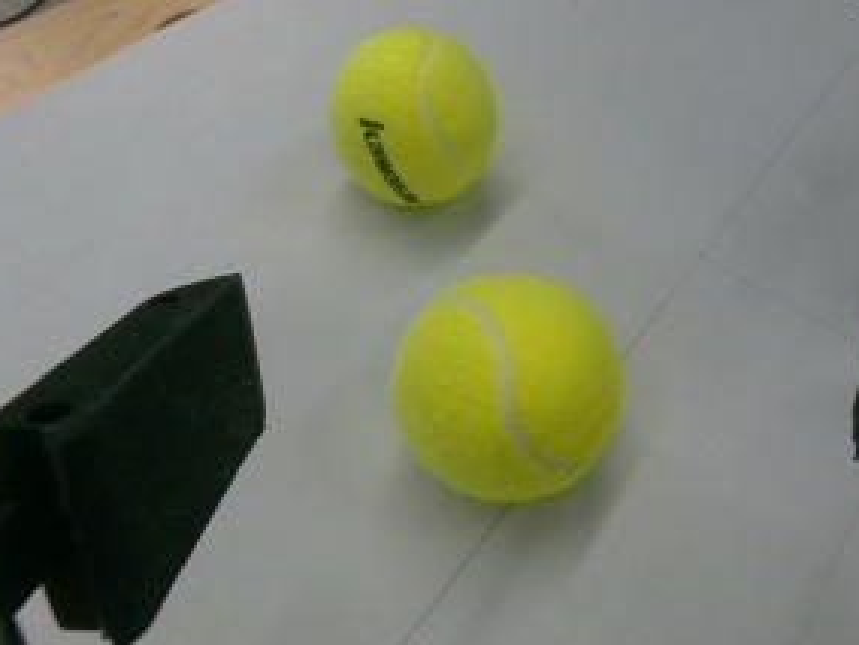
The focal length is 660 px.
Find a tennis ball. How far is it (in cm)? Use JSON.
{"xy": [506, 367], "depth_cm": 16.4}
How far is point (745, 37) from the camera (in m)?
0.366
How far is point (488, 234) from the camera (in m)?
0.272
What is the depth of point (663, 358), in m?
0.243
